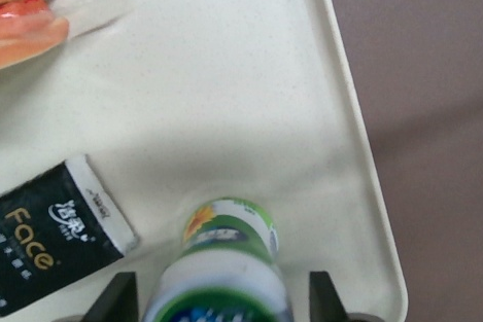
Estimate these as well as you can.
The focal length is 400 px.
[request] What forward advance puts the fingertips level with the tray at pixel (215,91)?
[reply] 2.1 inches.
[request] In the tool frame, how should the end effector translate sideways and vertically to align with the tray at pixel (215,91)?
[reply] Left: 0.3 inches, up: 3.0 inches.
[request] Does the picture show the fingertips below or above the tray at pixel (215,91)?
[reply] Below.
